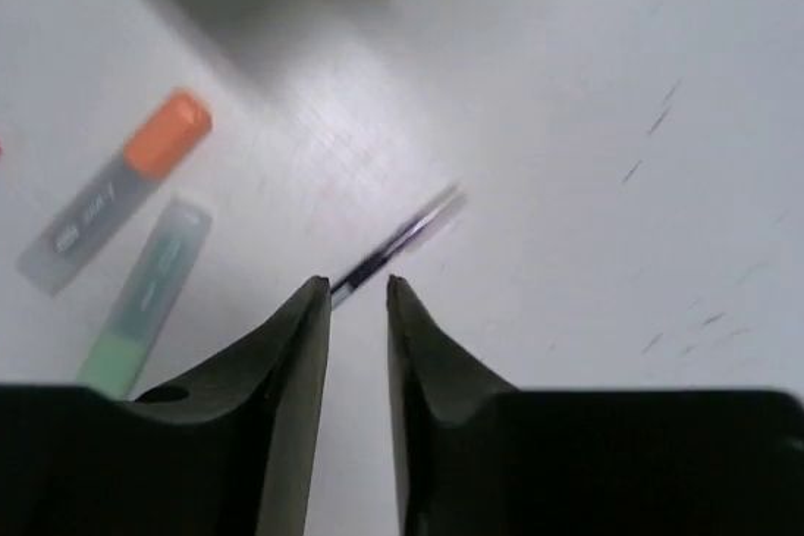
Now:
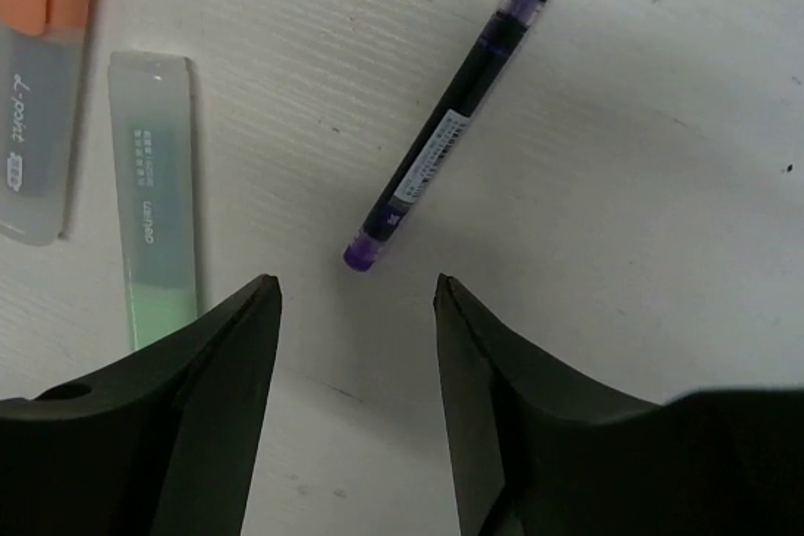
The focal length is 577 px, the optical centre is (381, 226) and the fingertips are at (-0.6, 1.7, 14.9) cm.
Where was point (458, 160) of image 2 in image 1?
[340, 312]
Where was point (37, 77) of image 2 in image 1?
[119, 192]
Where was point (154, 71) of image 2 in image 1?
[195, 216]
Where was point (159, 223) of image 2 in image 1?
[153, 298]
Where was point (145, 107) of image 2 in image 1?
[183, 232]
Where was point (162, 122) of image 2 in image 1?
[187, 241]
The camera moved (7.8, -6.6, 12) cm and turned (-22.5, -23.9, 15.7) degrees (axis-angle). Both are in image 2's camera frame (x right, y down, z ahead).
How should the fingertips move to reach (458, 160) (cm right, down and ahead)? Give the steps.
Same point in image 1: (340, 312)
Lens distortion: small
Corrected for the turn = (340, 312) rotated by (22.5, 23.9, -15.7) degrees = (585, 52)
Shift in x = 585 - 458 = 127 px
Pixels from centre = 585 - 381 = 204 px
Depth = (focal length * move right - pixels from centre * move ahead) / shift = (577 * 7.8 - 204 * 12) / 127 = (4500.6 - 2448) / 127 = 2052.6 / 127 = 16.2 cm
Right of the camera = (x - centre x) * depth / focal length = (458 - 381) * 16.2 / 577 = 2.2 cm
Down from the camera = (y - centre y) * depth / focal length = (160 - 226) * 16.2 / 577 = -1.9 cm
From the fingertips = (right, down, depth) - fingertips = (2.2, -1.9, 16.2) - (-0.6, 1.7, 14.9) = (2.8, -3.6, 1.3) cm
Between the fingers? no
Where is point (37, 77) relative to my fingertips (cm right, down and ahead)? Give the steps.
Same point in image 1: (119, 192)
Lens distortion: small
Corrected for the turn = (119, 192) rotated by (22.5, 23.9, -15.7) degrees = (335, 4)
Shift in x = 335 - 37 = 298 px
Pixels from centre = 335 - 381 = -46 px
Depth = (focal length * move right - pixels from centre * move ahead) / shift = (577 * 7.8 - (-46) * 12) / 298 = (4500.6 - (-552)) / 298 = 5052.6 / 298 = 17.0 cm
Right of the camera = (x - centre x) * depth / focal length = (37 - 381) * 17.0 / 577 = -10.1 cm
Down from the camera = (y - centre y) * depth / focal length = (77 - 226) * 17.0 / 577 = -4.4 cm
From the fingertips = (right, down, depth) - fingertips = (-10.1, -4.4, 17.0) - (-0.6, 1.7, 14.9) = (-9.5, -6.1, 2.1) cm
Between the fingers? no
